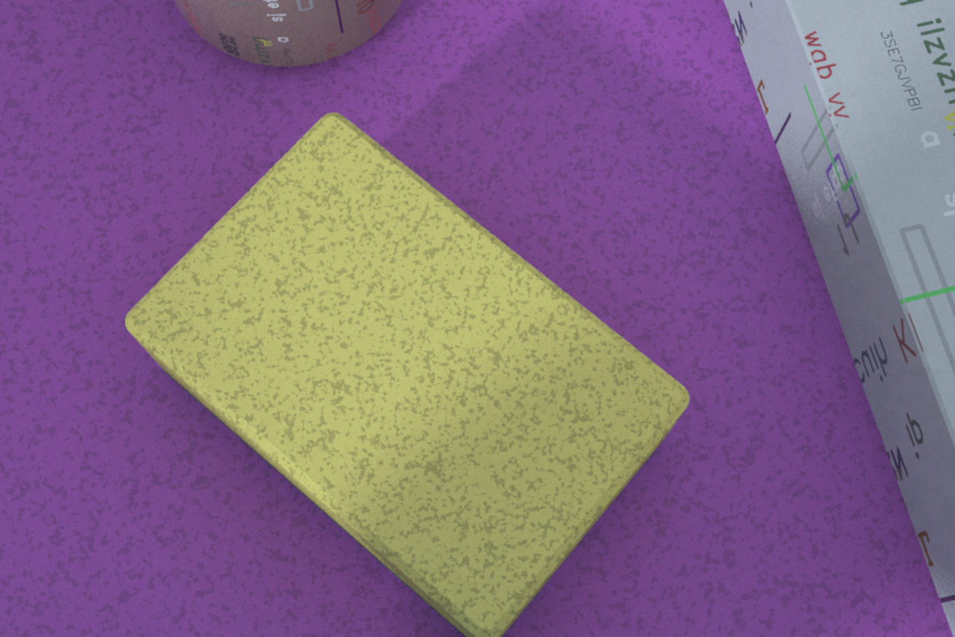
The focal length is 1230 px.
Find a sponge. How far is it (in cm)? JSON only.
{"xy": [409, 374], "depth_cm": 26.9}
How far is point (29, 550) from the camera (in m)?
0.296
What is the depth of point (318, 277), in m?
0.276
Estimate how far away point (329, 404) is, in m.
0.267
